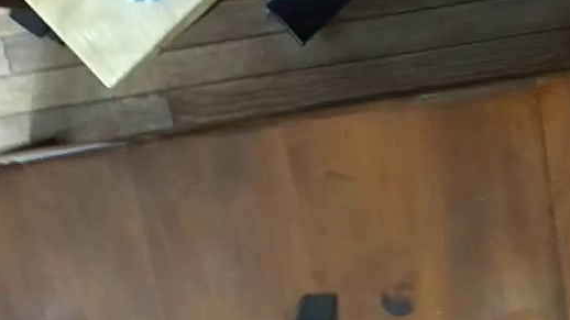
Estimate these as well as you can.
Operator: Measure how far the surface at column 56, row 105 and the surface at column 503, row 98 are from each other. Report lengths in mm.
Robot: 1057 mm
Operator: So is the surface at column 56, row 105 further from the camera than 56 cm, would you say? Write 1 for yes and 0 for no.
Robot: 1
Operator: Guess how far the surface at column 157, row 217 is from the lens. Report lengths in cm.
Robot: 49.2 cm
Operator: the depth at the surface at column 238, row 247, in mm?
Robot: 485 mm
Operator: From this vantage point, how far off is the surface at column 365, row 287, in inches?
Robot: 18.6 in
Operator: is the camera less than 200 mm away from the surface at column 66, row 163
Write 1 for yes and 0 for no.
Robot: 0
